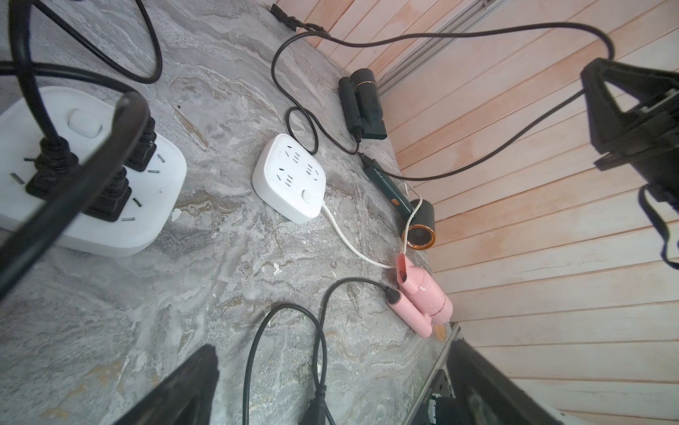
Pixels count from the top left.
**Question:** I want to add a text label beside the white square power strip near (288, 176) on its side away from the gripper. Should it go to the right or left of the white square power strip?
**Answer:** left

**Question:** Ranked by vertical place in the image, with rank 1 nearest the top edge, which of the white square power strip or the black plug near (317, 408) has the higher-numbered rank?
**Answer:** the black plug

